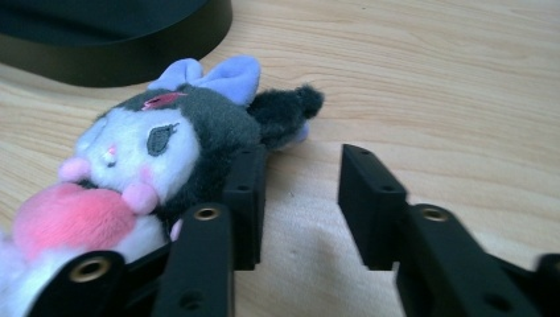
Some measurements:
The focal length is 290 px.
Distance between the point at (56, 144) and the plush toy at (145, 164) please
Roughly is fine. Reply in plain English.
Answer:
Straight-line distance, the point at (56, 144) to the plush toy at (145, 164): 10 cm.
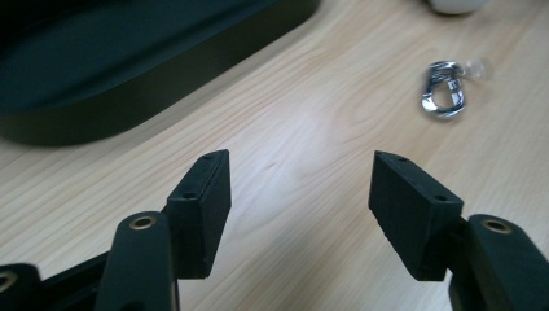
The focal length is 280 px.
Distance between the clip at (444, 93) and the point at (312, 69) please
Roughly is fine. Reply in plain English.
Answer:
Straight-line distance, the clip at (444, 93) to the point at (312, 69): 9 cm.
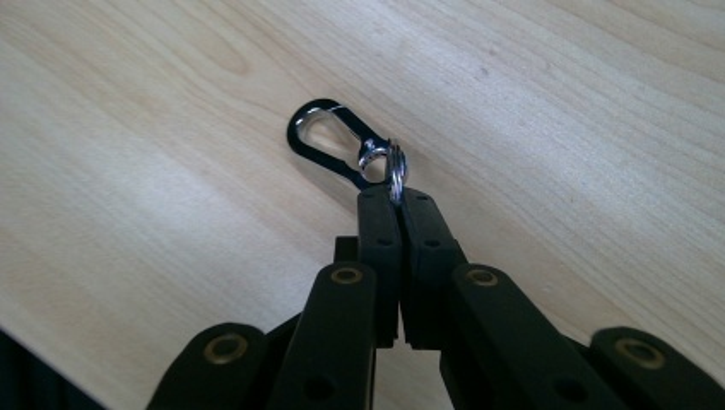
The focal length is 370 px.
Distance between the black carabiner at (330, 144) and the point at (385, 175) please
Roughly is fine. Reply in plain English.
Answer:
Straight-line distance, the black carabiner at (330, 144) to the point at (385, 175): 3 cm.
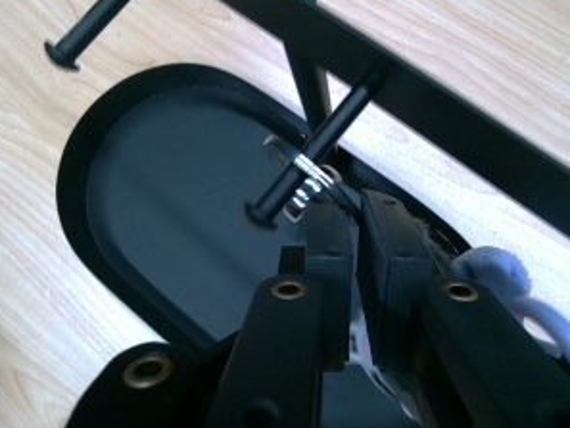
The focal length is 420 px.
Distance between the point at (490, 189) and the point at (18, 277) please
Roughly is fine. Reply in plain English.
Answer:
Straight-line distance, the point at (490, 189) to the point at (18, 277): 32 cm.
